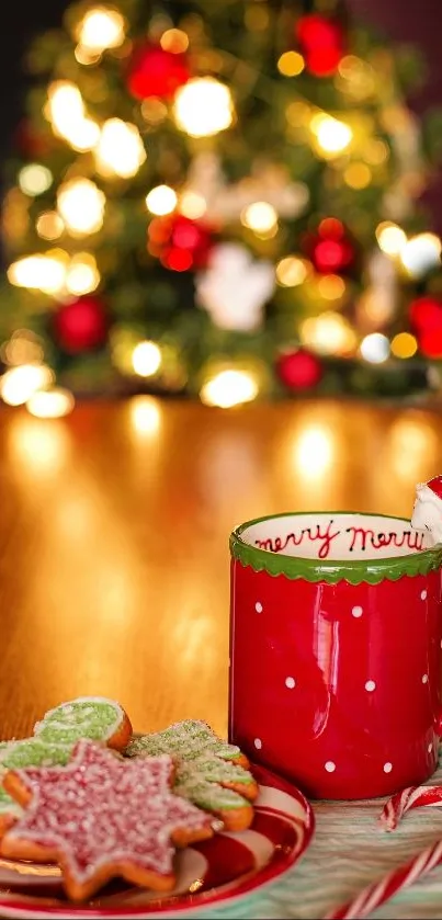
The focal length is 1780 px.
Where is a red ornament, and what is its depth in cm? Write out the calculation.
Pixel: (180, 242)
Edge pixels: (148, 229), (208, 253)
Size in pixels = √((208 − 148)² + (253 − 229)²) = 65 px
Real size ≈ 6.8 cm
Depth = focal length × real size ÷ size in pixels = 1780 × 6.8 ÷ 65 = 186.2 cm
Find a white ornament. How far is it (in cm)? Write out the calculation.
Pixel: (242, 191)
Edge pixels: (187, 183), (308, 199)
Size in pixels = √((308 − 187)² + (199 − 183)²) = 122 px
Real size ≈ 12.9 cm
Depth = focal length × real size ÷ size in pixels = 1780 × 12.9 ÷ 122 = 188.2 cm
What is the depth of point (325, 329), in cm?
192.6
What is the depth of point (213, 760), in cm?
85.5
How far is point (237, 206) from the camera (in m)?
1.880
